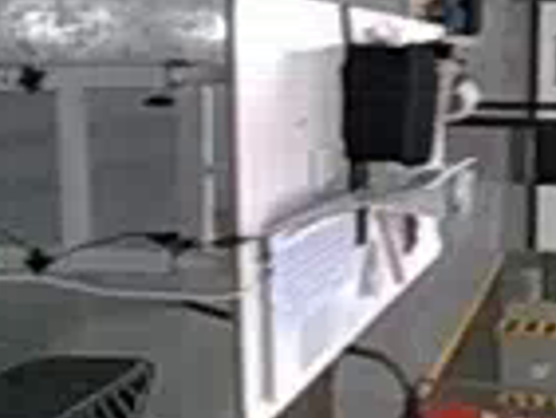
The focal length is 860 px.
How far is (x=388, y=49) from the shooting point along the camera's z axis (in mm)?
1449

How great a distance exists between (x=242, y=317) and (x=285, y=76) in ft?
1.144

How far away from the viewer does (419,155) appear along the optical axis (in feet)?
4.765

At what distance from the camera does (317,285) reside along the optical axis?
1366mm

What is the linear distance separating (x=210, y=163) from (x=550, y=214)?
8.090 metres

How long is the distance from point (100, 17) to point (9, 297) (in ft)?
2.167

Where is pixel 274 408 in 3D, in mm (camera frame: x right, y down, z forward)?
(3, 275, 1250)

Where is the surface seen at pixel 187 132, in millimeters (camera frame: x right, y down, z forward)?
(-232, -213, 2412)

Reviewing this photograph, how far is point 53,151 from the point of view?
195.4 cm

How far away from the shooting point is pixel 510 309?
836.9 cm

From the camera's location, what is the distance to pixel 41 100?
1.914 m

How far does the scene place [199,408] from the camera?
2600 mm

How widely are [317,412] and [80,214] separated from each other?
106.7 centimetres

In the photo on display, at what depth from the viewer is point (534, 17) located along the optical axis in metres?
9.420

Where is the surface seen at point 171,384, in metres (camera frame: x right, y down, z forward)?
(-0.264, 0.463, 2.451)

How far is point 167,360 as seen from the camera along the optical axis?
7.969 ft

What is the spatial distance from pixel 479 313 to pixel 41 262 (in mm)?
6762

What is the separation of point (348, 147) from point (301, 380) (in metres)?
0.403
